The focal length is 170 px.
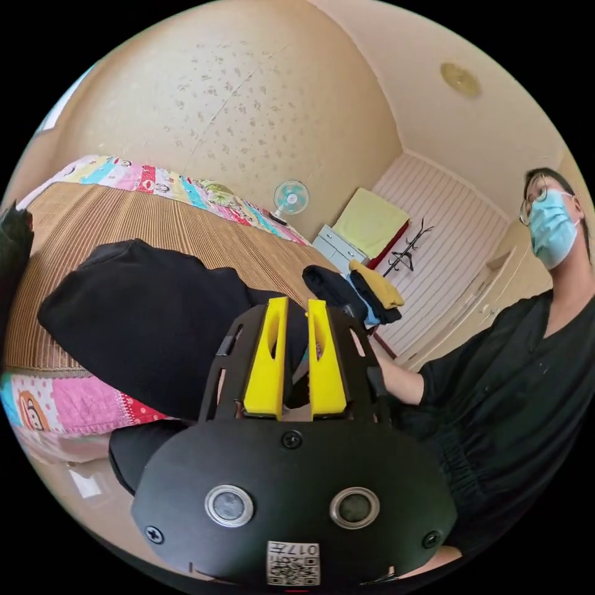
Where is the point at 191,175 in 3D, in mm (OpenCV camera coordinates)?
(-1045, -1224, 1221)

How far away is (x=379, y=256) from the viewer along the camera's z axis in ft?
8.542

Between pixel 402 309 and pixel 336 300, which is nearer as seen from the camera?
pixel 336 300

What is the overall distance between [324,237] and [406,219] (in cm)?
136.0

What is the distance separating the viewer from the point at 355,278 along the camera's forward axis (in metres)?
1.020

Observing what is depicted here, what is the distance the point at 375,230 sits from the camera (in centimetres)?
247.8

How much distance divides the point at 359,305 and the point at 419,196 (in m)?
2.925

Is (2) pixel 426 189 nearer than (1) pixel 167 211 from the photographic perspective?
No

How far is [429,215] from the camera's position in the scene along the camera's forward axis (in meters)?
2.238

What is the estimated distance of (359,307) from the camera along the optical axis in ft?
2.866

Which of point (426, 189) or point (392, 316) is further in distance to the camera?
point (426, 189)

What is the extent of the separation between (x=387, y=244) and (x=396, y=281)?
2.081ft

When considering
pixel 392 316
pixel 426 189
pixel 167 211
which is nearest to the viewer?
pixel 167 211

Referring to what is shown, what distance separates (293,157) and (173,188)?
145.6 centimetres

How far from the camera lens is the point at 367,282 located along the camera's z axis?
3.208ft

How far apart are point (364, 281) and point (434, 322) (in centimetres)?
231.7

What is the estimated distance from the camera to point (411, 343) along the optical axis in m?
2.599

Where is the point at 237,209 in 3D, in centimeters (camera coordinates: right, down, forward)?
(-53.9, -80.8, 134.0)

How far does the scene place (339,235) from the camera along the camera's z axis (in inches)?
105.47

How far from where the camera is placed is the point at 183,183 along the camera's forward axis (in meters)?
1.042

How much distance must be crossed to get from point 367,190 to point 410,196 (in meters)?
0.803

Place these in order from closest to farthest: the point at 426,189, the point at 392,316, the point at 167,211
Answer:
the point at 167,211 → the point at 392,316 → the point at 426,189

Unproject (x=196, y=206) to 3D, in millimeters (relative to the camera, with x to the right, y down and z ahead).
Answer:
(-624, -580, 853)
